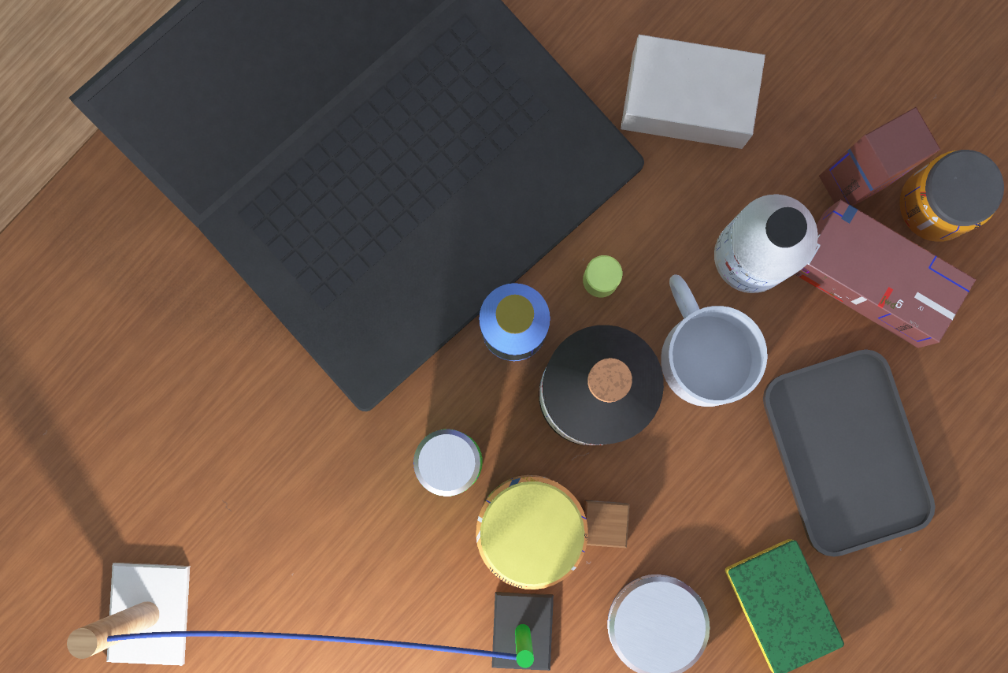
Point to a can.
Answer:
(447, 462)

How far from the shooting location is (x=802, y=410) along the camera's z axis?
1512mm

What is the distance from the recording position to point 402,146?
1518 millimetres

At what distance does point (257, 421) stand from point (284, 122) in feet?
0.850

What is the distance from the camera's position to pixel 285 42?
4.714 feet

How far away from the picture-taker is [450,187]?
1.516 meters

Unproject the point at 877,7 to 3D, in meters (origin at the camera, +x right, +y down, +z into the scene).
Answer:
(0.330, -0.290, 1.539)

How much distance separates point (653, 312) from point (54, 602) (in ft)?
1.889

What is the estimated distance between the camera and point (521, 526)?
1368 millimetres

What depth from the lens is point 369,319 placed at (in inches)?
59.42

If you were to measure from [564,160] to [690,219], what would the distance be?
0.122 metres

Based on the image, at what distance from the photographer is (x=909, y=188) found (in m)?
1.486

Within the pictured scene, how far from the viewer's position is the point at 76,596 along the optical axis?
1.506 meters

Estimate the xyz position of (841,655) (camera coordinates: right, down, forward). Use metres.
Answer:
(0.291, 0.274, 1.501)

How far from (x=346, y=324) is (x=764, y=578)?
418 mm

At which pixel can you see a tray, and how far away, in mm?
(849, 453), 1510 mm
